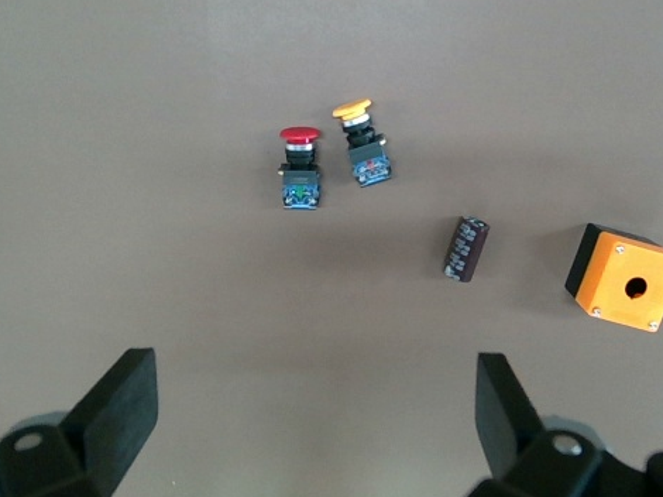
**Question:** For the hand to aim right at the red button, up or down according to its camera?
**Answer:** Up.

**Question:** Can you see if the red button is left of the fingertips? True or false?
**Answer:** True.

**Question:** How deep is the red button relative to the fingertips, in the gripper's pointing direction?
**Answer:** Roughly 14 inches.

